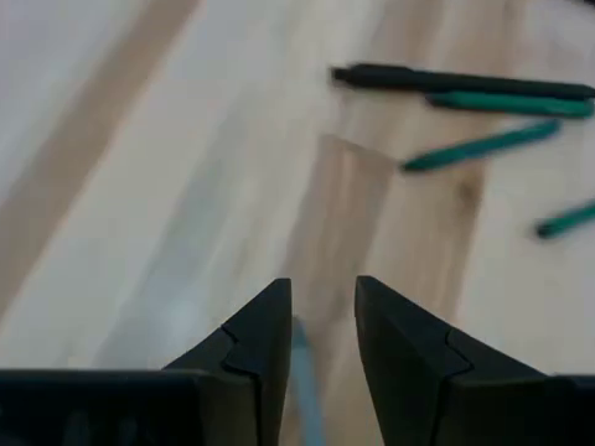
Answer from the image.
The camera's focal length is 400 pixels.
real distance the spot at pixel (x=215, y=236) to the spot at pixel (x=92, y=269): 5.3 cm.
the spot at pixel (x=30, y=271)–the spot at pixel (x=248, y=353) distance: 14.3 cm.
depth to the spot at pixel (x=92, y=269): 16.6 cm.
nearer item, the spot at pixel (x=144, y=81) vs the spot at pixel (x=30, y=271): The spot at pixel (x=30, y=271).
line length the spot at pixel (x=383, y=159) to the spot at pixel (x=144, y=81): 12.6 cm.
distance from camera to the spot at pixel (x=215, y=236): 17.5 cm.
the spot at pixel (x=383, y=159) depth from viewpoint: 19.6 cm.
